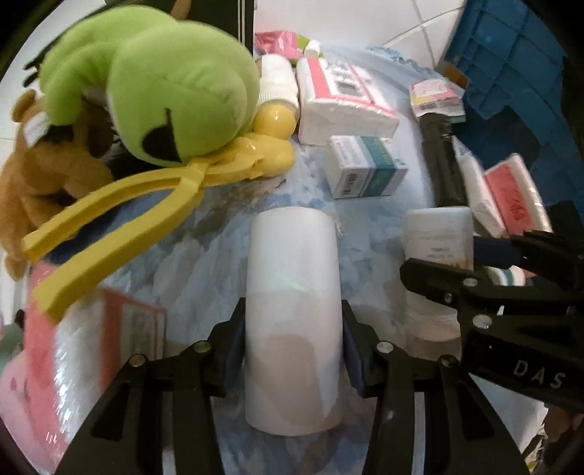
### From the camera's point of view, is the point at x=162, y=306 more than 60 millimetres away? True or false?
true

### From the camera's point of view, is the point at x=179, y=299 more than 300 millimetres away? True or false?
false

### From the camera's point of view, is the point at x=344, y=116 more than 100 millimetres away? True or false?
true

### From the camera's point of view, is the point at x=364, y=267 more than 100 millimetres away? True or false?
true

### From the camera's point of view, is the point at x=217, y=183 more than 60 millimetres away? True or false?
true

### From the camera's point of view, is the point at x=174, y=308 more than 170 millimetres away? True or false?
false

